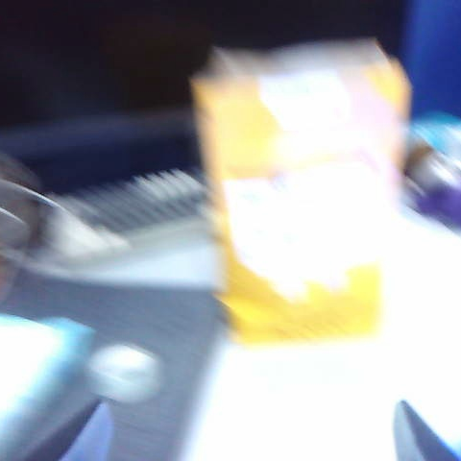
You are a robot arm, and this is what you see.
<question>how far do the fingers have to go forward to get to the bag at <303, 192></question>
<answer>roughly 25.3 centimetres</answer>
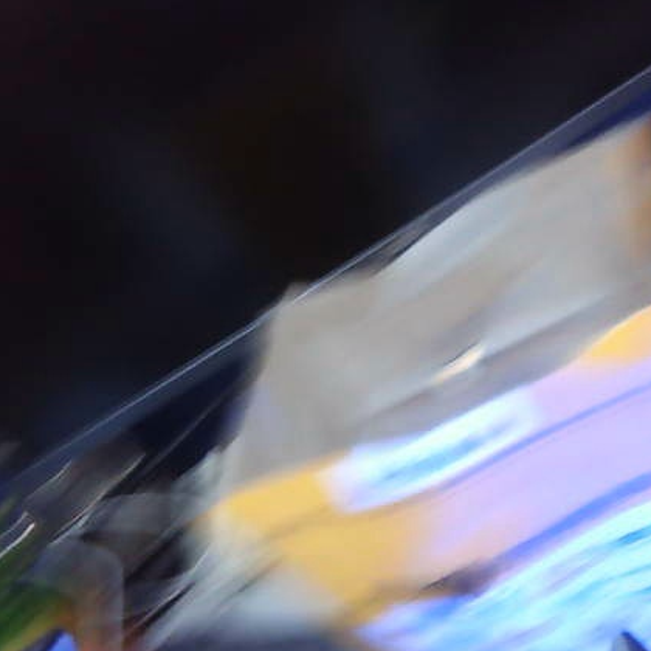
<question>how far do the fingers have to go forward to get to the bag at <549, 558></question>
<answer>roughly 10.7 centimetres</answer>
